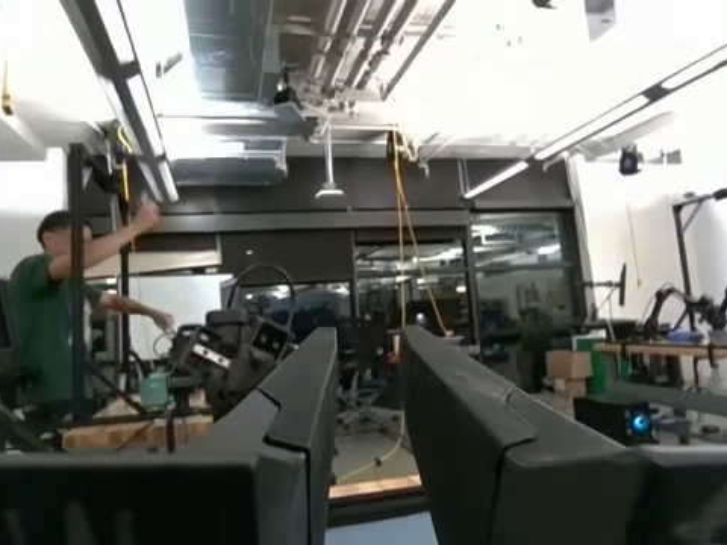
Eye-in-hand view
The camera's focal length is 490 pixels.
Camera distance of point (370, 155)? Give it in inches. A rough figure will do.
194 in.

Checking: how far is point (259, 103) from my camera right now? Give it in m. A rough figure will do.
3.41 m.

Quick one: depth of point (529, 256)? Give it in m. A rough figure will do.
5.27 m.

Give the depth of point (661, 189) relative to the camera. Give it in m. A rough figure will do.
4.79 m.

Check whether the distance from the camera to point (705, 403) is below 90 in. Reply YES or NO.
NO.

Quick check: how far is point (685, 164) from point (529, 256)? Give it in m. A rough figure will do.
1.59 m.

